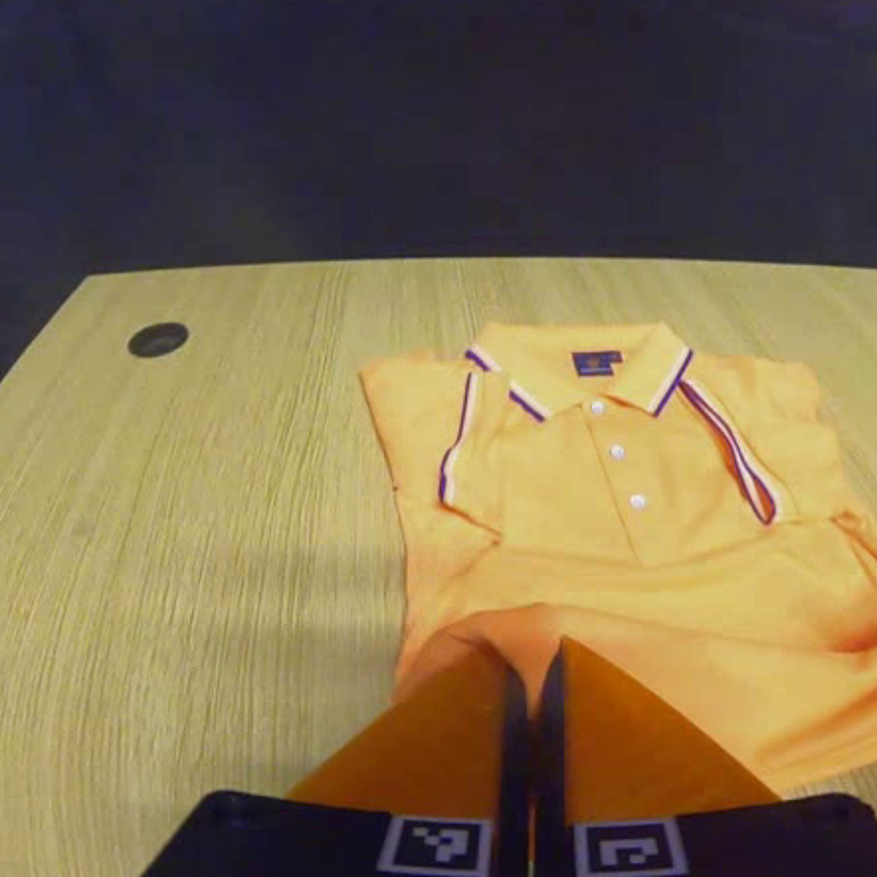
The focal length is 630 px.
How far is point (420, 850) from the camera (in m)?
0.059
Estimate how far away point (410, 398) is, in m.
0.404
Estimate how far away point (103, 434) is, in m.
0.364
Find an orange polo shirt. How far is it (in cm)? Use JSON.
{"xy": [634, 515], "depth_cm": 33.0}
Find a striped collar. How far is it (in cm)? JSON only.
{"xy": [527, 353], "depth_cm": 43.9}
